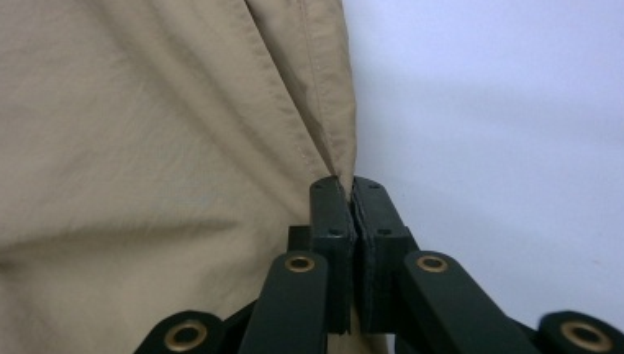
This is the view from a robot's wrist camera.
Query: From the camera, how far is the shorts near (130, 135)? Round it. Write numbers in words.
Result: Fifteen centimetres.
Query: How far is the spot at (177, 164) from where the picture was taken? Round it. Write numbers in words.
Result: Thirteen centimetres.
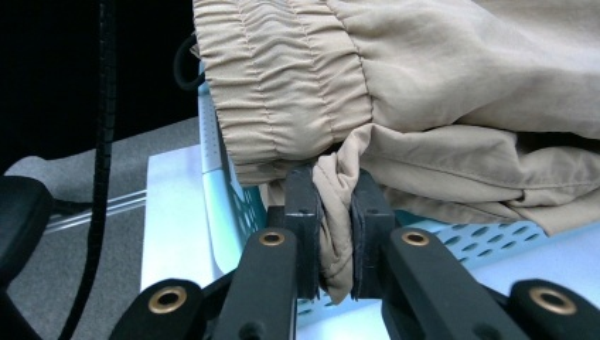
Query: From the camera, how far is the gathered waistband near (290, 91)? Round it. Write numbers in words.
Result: Nine centimetres.
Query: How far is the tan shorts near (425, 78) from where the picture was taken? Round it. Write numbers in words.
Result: Nine centimetres.
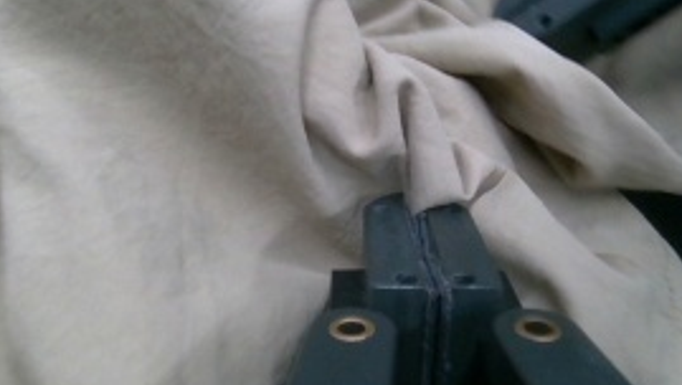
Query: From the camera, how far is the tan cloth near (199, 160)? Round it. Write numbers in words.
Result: Ten centimetres.
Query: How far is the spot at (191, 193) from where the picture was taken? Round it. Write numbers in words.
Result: Ten centimetres.
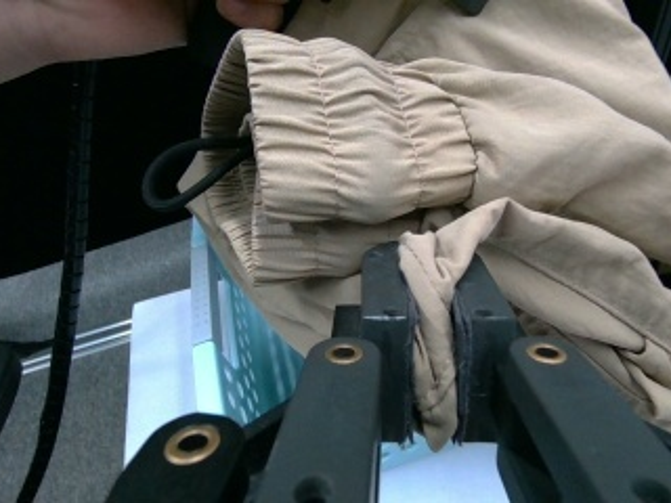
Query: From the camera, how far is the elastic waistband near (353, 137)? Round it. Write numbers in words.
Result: Ten centimetres.
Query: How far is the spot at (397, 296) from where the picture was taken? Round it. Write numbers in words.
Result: Eight centimetres.
